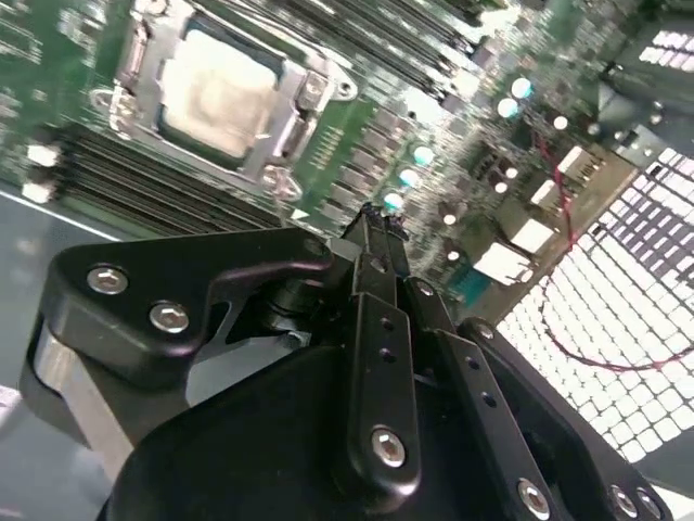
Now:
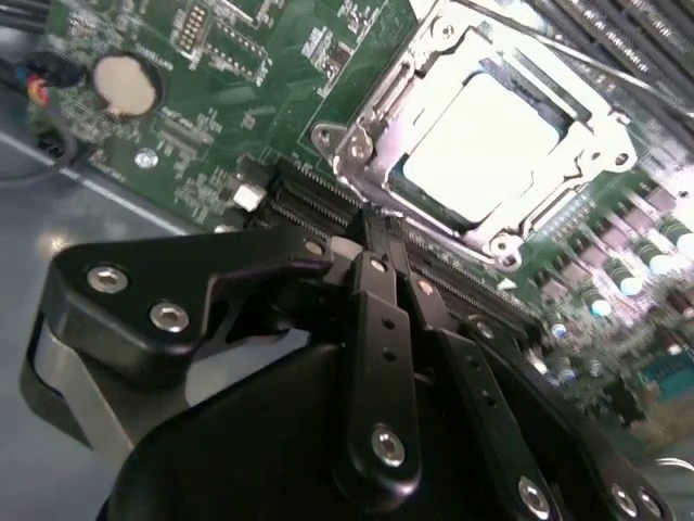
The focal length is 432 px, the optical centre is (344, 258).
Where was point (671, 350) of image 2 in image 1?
[450, 256]
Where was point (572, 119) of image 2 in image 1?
[283, 59]
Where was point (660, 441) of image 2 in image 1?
hidden
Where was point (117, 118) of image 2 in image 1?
out of view
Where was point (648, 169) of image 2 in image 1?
[373, 96]
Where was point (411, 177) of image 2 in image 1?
[174, 124]
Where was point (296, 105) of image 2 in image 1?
[72, 77]
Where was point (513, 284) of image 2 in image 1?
[304, 214]
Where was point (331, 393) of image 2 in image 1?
on the gripper
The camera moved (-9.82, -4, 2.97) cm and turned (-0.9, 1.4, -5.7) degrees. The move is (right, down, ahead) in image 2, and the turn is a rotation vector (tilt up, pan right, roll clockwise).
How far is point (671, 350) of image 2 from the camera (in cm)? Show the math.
Same point in image 1: (450, 256)
Lens distortion: small
Without the rotation = (450, 256) rotated by (0.9, -1.4, 5.7) degrees = (439, 259)
Disparity in x = 439 - 671 = -232 px
Pixels from centre = 439 - 344 = 95 px
Depth = (focal length * move right - pixels from centre * move ahead) / disparity = (432 * (-9.82) - 95 * 2.97) / (-232) = (-4242.24 - 282.15) / (-232) = -4524.39 / (-232) = 19.5 cm
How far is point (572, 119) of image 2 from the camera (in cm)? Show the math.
Same point in image 1: (283, 59)
Lens distortion: small
Without the rotation = (283, 59) rotated by (0.9, -1.4, 5.7) degrees = (292, 44)
Disparity in x = 292 - 572 = -280 px
Pixels from centre = 292 - 344 = -52 px
Depth = (focal length * move right - pixels from centre * move ahead) / disparity = (432 * (-9.82) - (-52) * 2.97) / (-280) = (-4242.24 - (-154.44)) / (-280) = -4087.8 / (-280) = 14.6 cm
